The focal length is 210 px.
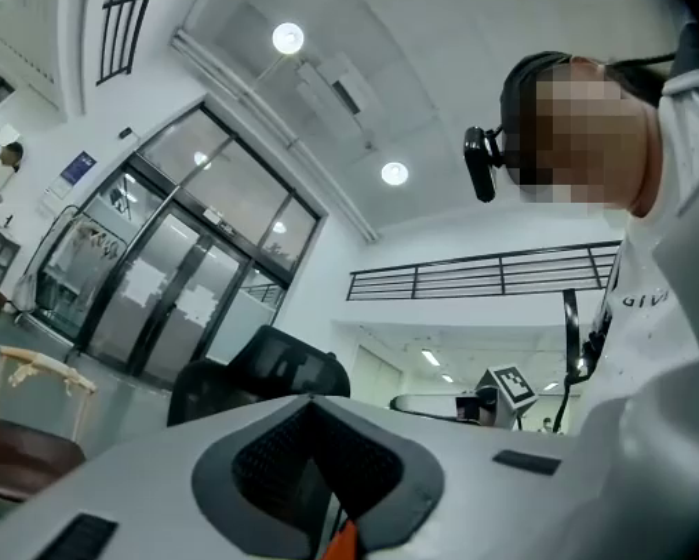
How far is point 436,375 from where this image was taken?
6745 mm

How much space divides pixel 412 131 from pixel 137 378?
638.4cm

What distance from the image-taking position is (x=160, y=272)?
217.8cm

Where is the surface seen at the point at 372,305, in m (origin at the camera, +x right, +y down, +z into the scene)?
(0.467, 0.500, 4.127)

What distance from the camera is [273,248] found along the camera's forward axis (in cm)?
382.5

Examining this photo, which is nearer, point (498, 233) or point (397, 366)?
point (498, 233)

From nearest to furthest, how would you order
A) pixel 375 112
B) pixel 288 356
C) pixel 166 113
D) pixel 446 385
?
pixel 288 356 → pixel 166 113 → pixel 375 112 → pixel 446 385

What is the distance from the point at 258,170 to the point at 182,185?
161.4 centimetres

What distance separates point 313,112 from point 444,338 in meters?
5.543

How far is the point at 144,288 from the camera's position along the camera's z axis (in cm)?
197.8

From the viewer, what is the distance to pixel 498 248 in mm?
3411

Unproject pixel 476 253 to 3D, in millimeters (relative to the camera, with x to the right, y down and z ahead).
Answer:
(2317, -493, 3623)

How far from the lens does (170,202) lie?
2291mm

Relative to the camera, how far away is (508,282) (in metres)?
3.011

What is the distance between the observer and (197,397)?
1.062 feet

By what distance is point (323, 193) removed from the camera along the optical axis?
450.4 cm

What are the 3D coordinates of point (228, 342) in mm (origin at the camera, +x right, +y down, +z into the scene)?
(-1896, 1003, 2865)

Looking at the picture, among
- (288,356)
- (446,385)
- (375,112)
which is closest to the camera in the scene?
(288,356)

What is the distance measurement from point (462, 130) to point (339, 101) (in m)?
2.466

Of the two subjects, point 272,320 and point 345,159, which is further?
point 345,159

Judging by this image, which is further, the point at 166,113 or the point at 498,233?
the point at 498,233

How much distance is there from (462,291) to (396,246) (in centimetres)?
195.5

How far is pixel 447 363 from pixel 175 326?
6245mm
